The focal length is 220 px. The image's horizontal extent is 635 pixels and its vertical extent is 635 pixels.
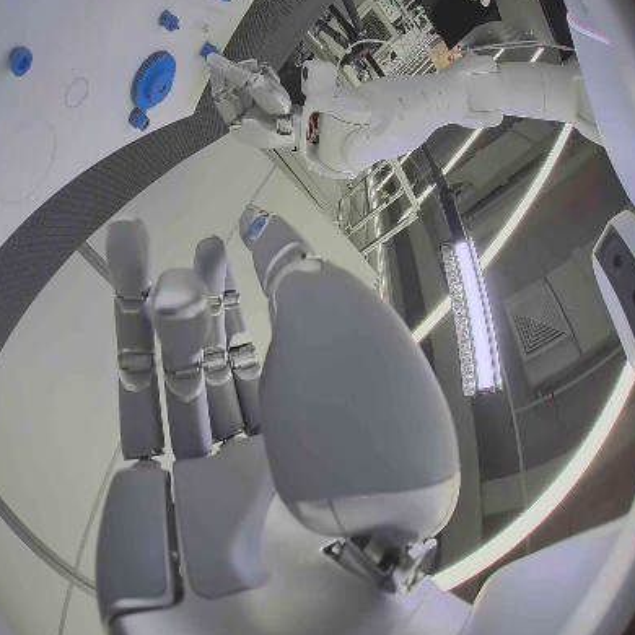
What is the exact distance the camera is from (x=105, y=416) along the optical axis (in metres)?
0.830

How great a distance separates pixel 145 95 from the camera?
0.485ft

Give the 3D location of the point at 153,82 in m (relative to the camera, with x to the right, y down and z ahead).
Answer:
(-0.173, -0.210, 0.143)

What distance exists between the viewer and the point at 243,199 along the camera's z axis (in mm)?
1305

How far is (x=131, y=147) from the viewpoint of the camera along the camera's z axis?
0.715ft

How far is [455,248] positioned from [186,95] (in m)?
0.775

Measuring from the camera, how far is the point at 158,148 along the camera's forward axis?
0.298 m

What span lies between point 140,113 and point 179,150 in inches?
10.85

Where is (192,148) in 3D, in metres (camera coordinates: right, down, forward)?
(-0.318, -0.357, 0.452)

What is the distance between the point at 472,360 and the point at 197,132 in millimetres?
872

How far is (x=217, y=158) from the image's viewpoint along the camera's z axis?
1.131m

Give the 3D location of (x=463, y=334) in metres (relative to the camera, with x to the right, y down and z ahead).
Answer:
(0.434, 0.044, 0.588)

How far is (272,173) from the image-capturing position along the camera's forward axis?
52.84 inches

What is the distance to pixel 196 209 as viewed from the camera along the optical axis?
111.9 cm

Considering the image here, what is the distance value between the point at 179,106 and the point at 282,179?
1220mm

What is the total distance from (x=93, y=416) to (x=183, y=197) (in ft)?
3.755

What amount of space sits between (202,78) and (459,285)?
2.509 feet

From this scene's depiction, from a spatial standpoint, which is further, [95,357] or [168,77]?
[95,357]

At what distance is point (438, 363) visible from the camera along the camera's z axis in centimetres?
263.4
